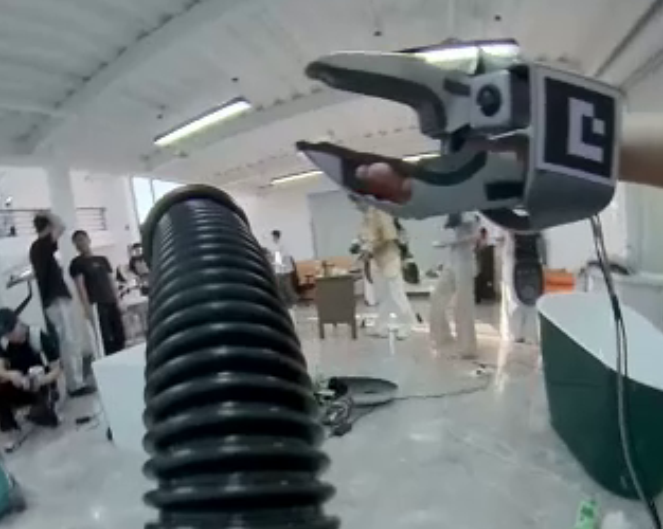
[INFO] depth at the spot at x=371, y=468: 1.3 metres
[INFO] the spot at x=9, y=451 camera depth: 1.2 metres
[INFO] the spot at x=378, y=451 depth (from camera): 1.4 metres
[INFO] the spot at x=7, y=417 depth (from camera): 1.3 metres
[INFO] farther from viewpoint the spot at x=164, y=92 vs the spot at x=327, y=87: the spot at x=327, y=87
